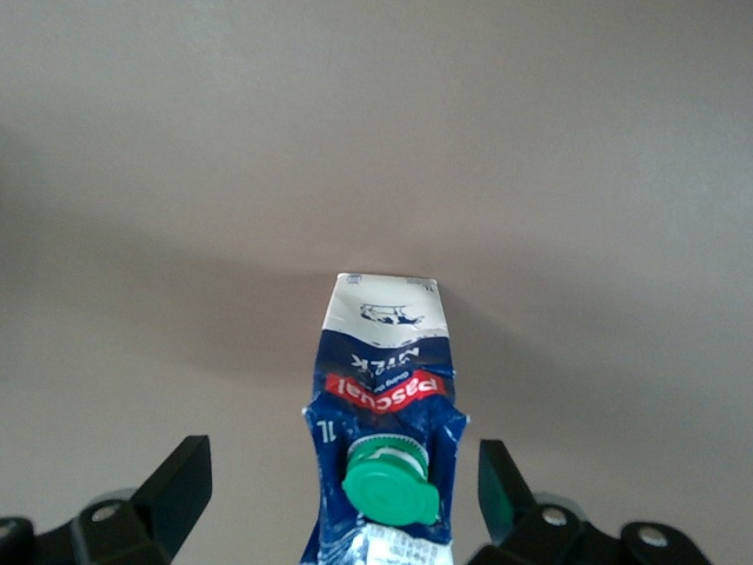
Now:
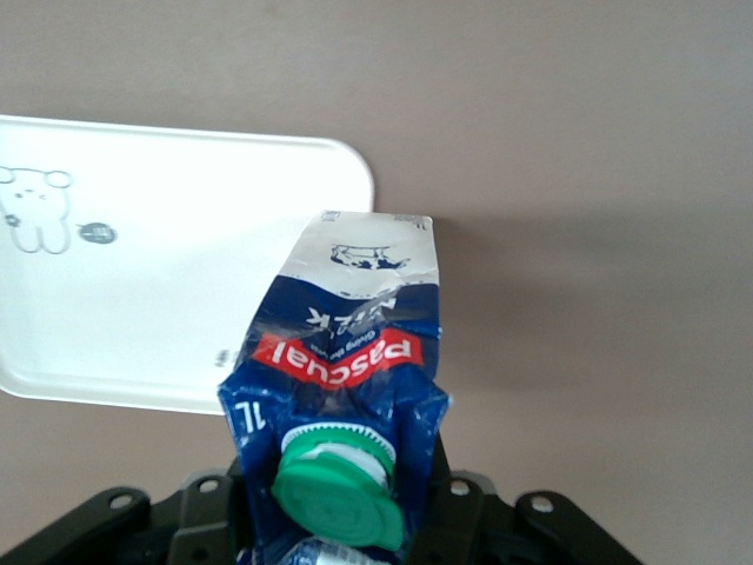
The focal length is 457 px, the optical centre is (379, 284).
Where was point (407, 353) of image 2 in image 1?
moved
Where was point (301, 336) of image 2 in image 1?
moved
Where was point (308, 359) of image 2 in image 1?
moved
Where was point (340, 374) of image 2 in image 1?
moved
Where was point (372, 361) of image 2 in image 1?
moved
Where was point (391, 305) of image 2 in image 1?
moved
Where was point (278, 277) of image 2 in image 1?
moved
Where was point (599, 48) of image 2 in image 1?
[190, 107]
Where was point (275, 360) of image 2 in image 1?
moved
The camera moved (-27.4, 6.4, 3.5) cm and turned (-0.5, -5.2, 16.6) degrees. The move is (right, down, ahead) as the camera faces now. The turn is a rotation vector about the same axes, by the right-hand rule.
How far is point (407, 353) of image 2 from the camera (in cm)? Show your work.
Same point in image 1: it moved, so can't triangulate
Depth by eye ≈ 12.7 cm
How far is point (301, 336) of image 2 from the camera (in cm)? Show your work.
Same point in image 1: it moved, so can't triangulate
Depth by eye ≈ 14.0 cm
